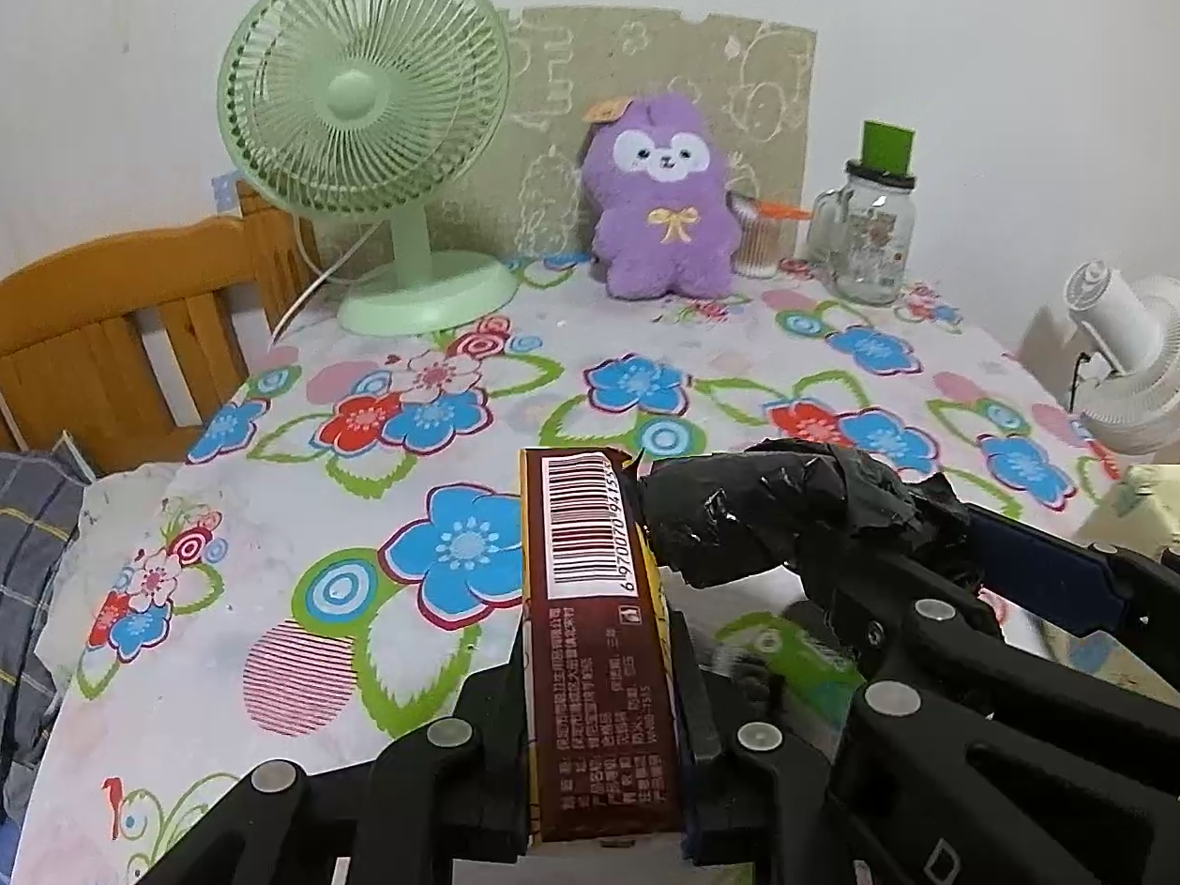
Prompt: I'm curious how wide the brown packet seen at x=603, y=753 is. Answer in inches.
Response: 0.9 in.

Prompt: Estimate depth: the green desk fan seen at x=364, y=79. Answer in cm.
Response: 28.8 cm.

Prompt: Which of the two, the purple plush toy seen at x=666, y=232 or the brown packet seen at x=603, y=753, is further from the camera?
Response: The purple plush toy.

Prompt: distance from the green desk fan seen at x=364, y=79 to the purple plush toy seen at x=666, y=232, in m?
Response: 0.285 m.

